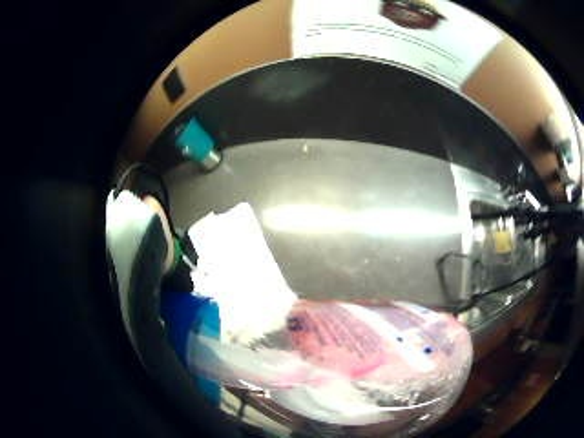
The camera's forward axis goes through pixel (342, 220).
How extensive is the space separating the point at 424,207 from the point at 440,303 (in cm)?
23.0

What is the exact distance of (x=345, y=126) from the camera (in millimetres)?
294

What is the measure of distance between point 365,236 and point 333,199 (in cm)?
10.1

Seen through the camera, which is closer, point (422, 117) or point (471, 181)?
point (422, 117)

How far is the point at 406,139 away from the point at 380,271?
300mm

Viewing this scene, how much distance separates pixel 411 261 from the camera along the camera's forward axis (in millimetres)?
281

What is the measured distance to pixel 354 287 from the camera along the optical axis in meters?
0.269

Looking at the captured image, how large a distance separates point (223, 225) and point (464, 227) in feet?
1.885

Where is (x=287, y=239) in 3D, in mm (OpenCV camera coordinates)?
(-111, 39, 288)

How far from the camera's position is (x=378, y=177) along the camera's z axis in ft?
1.051

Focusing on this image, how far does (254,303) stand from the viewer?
24.1cm

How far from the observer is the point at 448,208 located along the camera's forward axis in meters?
0.309

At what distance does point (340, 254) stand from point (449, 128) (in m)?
0.364

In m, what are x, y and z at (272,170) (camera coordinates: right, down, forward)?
(-0.170, -0.123, 0.328)

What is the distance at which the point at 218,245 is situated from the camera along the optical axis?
242 millimetres

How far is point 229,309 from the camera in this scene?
22.9 centimetres

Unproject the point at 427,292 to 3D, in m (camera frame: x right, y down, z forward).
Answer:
(0.185, 0.157, 0.266)

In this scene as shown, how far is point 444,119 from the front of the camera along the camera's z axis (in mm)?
214

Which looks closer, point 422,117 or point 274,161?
point 422,117

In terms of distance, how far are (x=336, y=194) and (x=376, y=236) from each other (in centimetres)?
12.0

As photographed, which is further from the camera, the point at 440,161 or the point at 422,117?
the point at 440,161
